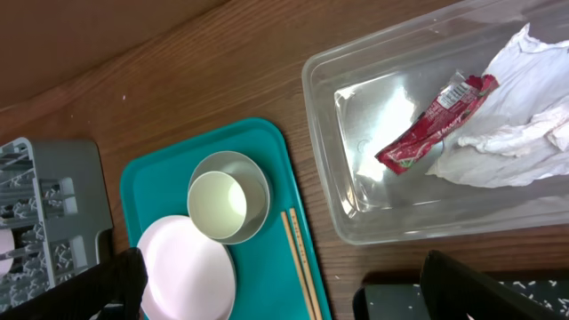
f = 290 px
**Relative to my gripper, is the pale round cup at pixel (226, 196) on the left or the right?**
left

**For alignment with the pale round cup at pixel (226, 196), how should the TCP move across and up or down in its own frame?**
left 64 millimetres / down 103 millimetres

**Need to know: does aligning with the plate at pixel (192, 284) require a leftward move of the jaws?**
yep

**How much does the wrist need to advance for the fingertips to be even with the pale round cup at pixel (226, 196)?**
207 millimetres

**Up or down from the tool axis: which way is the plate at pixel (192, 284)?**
down

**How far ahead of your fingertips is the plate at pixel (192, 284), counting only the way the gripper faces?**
242 millimetres

